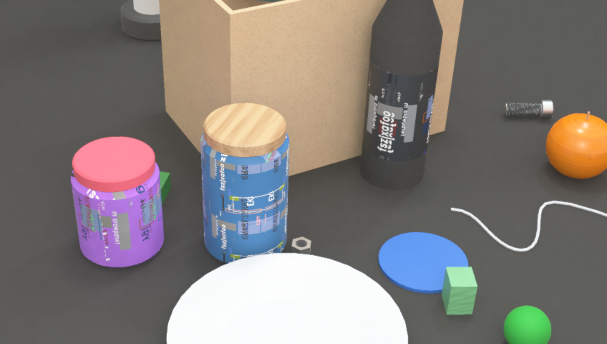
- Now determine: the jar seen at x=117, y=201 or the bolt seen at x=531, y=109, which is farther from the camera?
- The bolt
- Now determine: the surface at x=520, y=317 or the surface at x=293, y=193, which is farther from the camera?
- The surface at x=293, y=193
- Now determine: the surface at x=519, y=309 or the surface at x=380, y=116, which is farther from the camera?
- The surface at x=380, y=116
